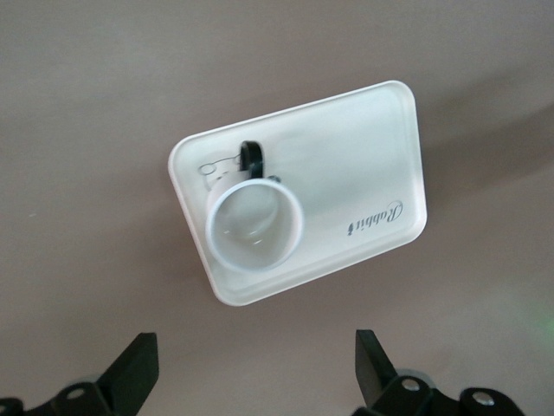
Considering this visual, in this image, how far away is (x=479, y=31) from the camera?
428 mm

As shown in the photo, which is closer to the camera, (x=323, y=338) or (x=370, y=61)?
(x=370, y=61)

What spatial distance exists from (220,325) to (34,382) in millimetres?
223

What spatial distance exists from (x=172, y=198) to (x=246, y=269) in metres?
0.121

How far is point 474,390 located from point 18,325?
17.68 inches

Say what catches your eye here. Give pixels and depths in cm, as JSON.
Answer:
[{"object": "tray", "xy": [380, 131], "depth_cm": 42.7}]

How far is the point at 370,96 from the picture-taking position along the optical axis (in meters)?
0.411

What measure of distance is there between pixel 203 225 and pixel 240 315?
0.442 ft

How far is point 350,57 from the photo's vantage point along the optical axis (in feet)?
1.287

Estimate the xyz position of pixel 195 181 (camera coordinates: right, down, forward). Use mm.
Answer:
(-96, -34, 380)

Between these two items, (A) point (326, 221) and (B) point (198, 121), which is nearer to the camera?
(B) point (198, 121)

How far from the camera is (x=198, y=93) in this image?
0.358 m

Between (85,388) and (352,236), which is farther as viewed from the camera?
(352,236)

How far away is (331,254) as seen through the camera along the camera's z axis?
45.6cm

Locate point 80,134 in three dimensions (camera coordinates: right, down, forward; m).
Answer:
(-0.203, -0.078, 0.339)

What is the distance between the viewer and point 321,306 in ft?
1.561

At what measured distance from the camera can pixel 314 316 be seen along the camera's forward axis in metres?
0.477

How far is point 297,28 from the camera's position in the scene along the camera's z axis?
36.7cm
